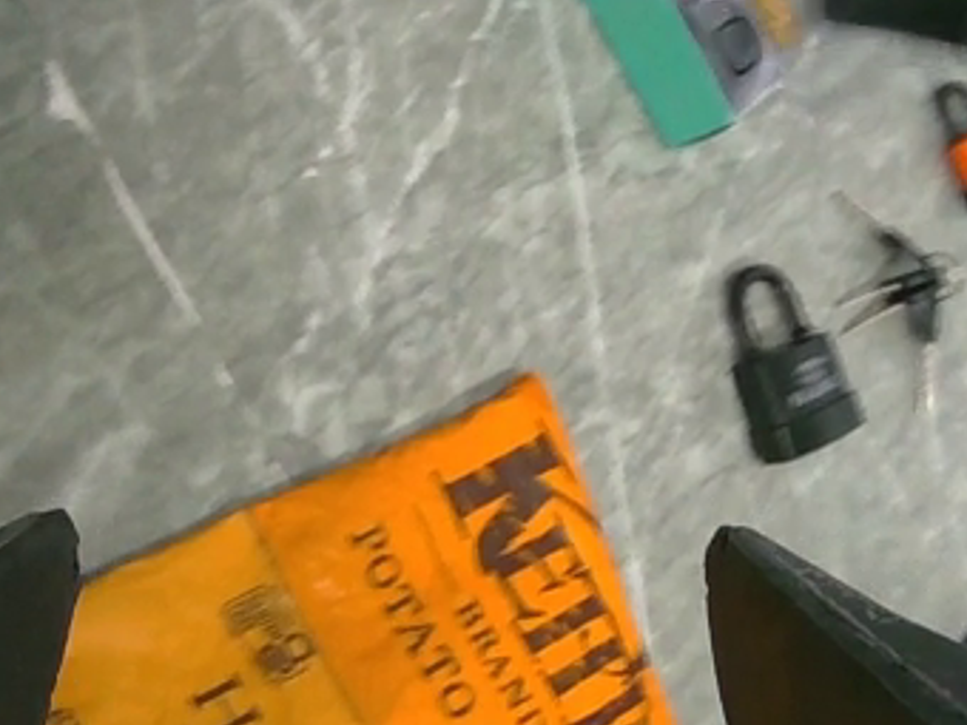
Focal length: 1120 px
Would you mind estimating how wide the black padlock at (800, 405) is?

5 cm

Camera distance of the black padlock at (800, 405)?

50 cm

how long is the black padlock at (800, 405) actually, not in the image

9 cm

